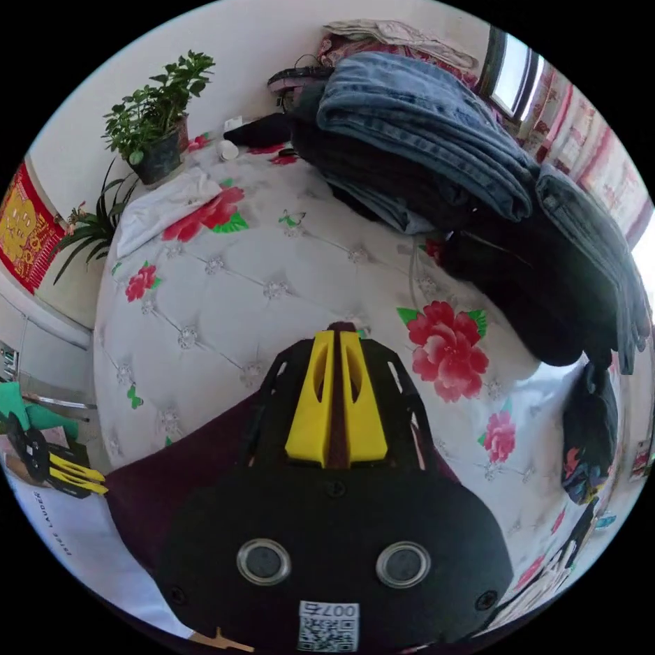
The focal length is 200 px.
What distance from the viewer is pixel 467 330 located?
26.9 centimetres

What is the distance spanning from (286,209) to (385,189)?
190 mm

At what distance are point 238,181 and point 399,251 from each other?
1.397ft

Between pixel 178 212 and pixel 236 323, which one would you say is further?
pixel 178 212

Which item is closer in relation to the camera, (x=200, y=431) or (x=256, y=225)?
(x=200, y=431)

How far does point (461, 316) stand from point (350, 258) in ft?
0.674

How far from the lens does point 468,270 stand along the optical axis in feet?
0.950

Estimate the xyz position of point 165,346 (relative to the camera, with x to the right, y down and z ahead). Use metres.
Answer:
(-0.240, 0.025, 0.232)

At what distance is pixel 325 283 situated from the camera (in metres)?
0.282

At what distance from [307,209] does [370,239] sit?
0.455 ft

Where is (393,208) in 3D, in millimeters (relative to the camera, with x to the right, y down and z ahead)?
(121, -219, 313)

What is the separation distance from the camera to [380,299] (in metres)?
0.278

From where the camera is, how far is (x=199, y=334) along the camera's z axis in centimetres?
24.2

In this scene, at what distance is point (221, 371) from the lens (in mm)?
226

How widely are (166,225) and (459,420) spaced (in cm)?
66.2

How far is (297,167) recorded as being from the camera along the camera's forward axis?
0.418 metres

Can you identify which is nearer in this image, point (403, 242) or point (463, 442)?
point (463, 442)

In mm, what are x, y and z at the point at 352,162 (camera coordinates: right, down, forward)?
(44, -282, 267)

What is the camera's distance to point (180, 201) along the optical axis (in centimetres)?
33.8

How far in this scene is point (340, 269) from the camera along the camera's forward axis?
29.3 cm

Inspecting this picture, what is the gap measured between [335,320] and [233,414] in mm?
176
